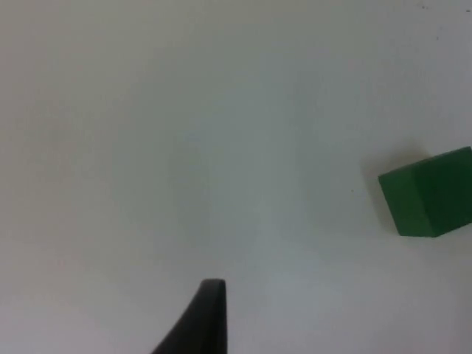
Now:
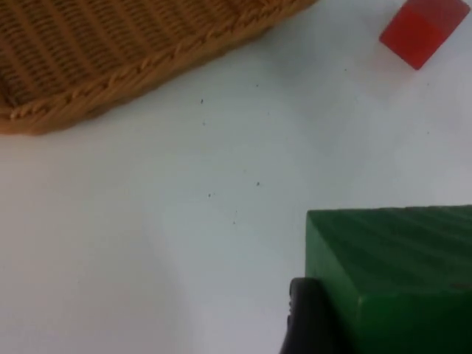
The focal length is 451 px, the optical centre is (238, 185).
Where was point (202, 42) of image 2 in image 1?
out of view
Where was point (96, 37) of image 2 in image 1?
out of view
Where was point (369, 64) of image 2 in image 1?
out of view
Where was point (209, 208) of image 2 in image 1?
[421, 18]
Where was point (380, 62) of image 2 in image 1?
out of view
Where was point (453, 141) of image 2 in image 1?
out of view
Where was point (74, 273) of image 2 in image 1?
[302, 35]
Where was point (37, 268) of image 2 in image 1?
[275, 22]
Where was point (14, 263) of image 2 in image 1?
[258, 12]
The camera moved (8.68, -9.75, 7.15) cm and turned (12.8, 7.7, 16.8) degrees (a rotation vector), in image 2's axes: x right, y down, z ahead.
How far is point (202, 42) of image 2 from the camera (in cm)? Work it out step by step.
Same point in image 1: out of view, so can't triangulate
Depth by eye ≈ 31.8 cm
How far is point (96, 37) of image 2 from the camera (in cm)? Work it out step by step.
Same point in image 1: out of view, so can't triangulate
Depth by eye ≈ 36.3 cm
